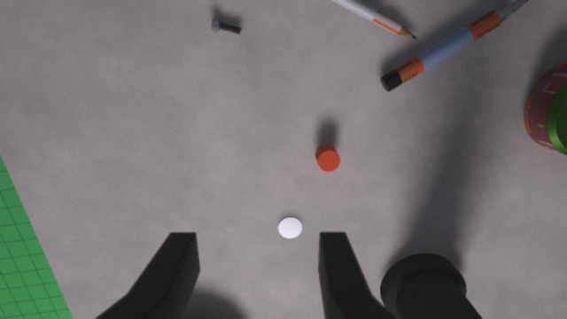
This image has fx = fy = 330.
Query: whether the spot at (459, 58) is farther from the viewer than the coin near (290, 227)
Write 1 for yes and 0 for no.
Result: 0
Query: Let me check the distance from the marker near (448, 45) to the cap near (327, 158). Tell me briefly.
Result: Estimated: 13.7 centimeters.
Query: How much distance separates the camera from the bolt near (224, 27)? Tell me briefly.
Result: I'd estimate 26.6 centimeters.
